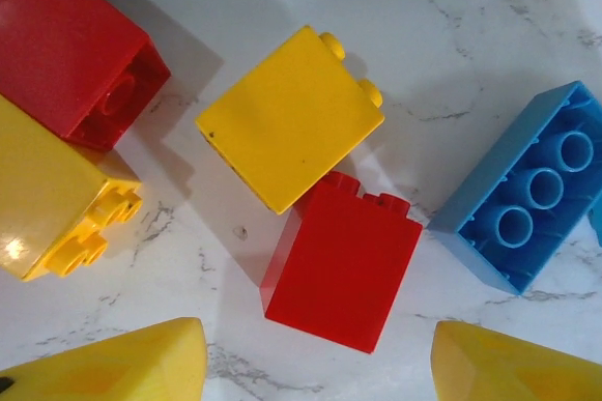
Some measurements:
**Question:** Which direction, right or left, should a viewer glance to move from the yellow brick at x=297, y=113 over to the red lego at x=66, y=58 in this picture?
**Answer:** Left.

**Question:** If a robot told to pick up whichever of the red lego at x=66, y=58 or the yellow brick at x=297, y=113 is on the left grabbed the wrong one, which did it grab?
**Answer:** The yellow brick.

